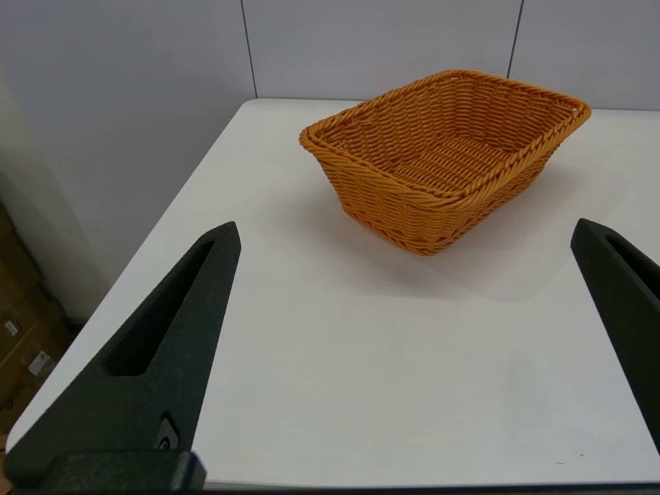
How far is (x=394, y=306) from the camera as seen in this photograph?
37.6cm

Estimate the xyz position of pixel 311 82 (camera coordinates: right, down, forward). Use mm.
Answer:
(-27, -257, 701)

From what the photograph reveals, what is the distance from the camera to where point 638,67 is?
2.035ft

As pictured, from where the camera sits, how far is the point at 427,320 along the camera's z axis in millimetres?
362

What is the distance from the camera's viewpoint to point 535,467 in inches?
10.42

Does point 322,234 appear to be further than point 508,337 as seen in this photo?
Yes

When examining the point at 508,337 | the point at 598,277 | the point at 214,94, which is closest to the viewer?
the point at 598,277

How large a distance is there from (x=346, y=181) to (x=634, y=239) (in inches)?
11.83

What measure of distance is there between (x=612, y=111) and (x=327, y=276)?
57.3 centimetres

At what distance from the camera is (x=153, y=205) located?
879 millimetres

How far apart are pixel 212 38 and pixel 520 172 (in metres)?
0.496

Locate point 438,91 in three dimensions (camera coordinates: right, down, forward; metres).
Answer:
(0.139, -0.199, 0.554)

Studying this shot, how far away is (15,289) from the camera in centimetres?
99.9

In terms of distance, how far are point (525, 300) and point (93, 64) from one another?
0.701 metres

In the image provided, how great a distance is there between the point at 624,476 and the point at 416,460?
5.18 inches

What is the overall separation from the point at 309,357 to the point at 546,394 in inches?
6.96

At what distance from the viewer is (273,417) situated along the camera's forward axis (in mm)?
304

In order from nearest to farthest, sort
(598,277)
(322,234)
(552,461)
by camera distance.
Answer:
(598,277) < (552,461) < (322,234)

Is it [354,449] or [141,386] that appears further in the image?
[354,449]

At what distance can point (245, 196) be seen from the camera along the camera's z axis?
0.513 metres

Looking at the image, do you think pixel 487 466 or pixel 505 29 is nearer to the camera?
pixel 487 466

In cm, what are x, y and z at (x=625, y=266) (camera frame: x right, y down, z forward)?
(6.6, 0.4, 9.2)

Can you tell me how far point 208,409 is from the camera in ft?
1.025
